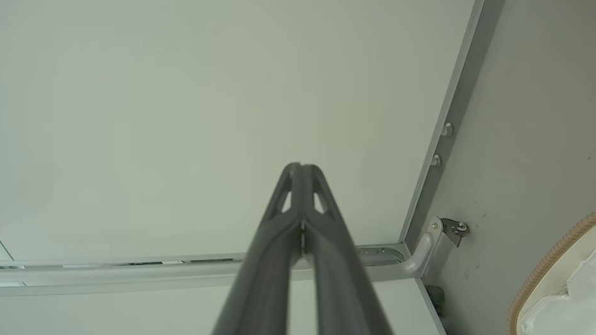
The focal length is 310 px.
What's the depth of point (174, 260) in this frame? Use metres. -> ~0.920 m
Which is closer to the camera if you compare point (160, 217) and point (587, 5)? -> Point (587, 5)
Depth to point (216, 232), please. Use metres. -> ~0.879 m
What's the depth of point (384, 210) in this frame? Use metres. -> ~0.902 m
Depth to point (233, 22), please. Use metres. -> ~0.566 m
